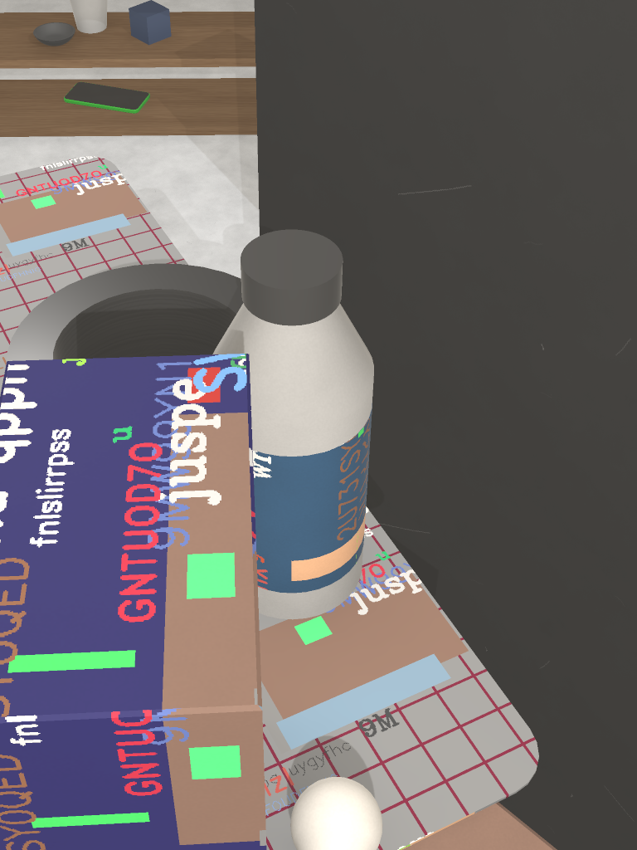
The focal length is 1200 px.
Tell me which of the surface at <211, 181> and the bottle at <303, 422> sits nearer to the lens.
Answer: bottle at <303, 422>
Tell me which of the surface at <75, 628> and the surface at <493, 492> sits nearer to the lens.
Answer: surface at <75, 628>
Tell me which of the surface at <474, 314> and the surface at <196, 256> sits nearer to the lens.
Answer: surface at <474, 314>
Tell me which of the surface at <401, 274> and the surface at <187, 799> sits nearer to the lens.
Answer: surface at <187, 799>
